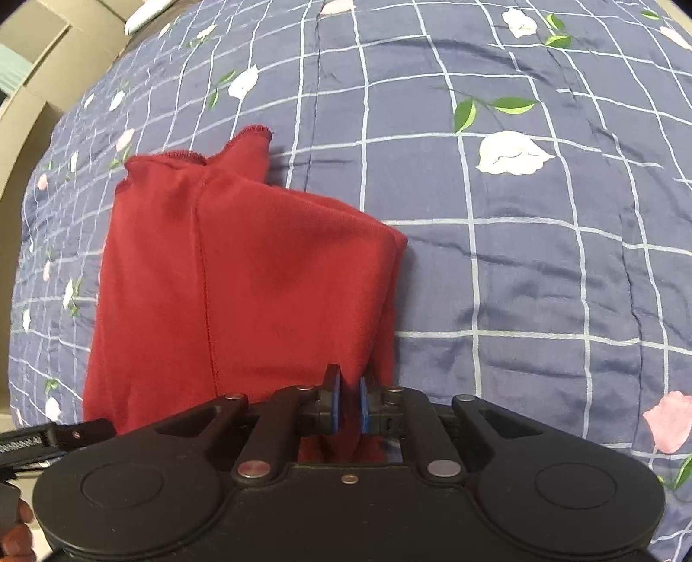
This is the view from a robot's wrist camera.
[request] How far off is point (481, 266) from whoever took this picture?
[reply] 18.1 cm
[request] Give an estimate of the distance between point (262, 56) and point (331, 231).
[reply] 30.6 cm
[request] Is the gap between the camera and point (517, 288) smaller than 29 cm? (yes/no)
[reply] yes
